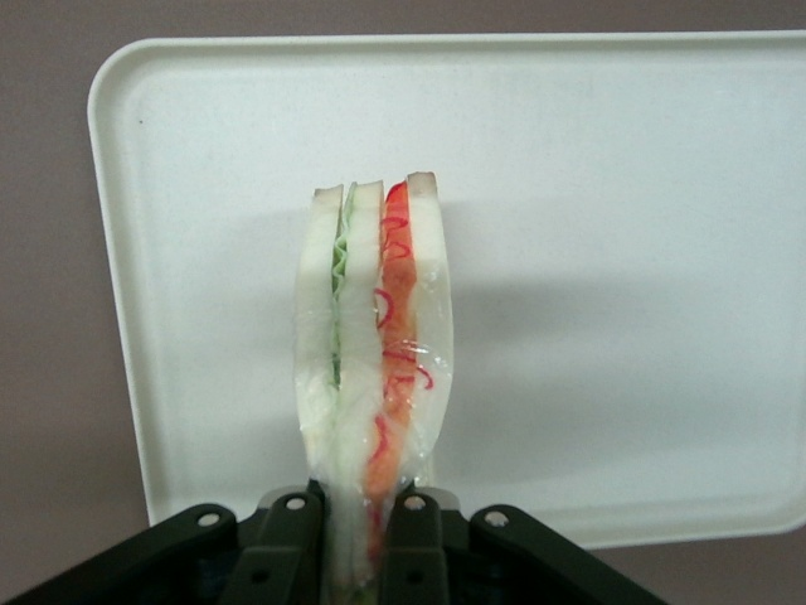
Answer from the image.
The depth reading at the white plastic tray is 0.25 m.
